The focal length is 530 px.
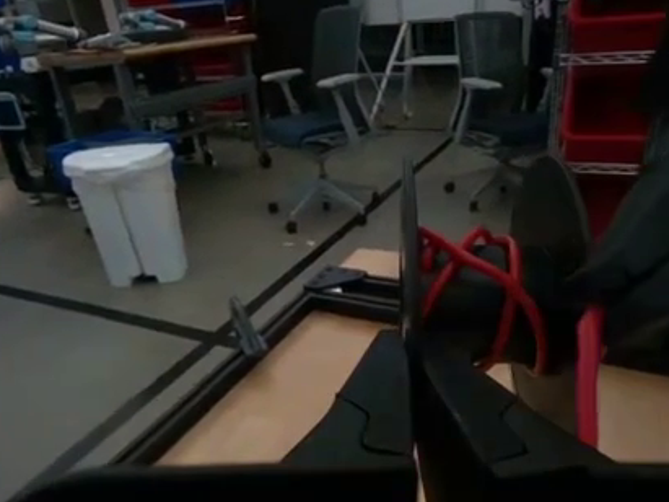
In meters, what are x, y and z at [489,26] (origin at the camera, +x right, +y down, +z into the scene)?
(0.901, -1.300, 3.033)

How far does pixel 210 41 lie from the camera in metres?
3.458

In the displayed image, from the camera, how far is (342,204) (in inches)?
127.80

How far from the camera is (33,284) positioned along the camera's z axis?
2.645m

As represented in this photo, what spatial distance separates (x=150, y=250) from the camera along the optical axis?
2474mm

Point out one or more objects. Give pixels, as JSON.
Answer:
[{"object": "small black spool", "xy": [497, 287]}]

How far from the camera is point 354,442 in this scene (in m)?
0.062

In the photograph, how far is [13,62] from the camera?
147.00 inches

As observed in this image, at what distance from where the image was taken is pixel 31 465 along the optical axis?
1547 mm

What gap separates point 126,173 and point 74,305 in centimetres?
65.2

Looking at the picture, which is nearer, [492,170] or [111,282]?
[111,282]

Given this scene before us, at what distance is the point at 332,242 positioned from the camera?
2774mm

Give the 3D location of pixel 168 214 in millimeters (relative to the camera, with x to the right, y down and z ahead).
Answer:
(-747, -164, 2443)

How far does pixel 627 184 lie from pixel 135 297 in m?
2.024

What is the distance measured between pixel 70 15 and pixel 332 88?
400.9cm

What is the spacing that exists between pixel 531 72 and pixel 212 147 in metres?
2.939

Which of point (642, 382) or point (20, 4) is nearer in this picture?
point (642, 382)

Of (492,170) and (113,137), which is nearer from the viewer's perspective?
(113,137)
